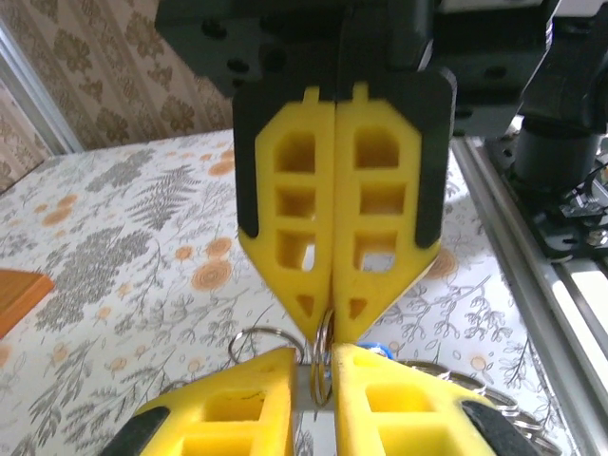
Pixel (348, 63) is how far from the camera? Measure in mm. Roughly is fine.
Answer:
85 millimeters or so.
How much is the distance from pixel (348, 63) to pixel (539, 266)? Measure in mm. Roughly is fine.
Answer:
About 278 millimeters apart.
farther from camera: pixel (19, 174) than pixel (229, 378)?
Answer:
yes
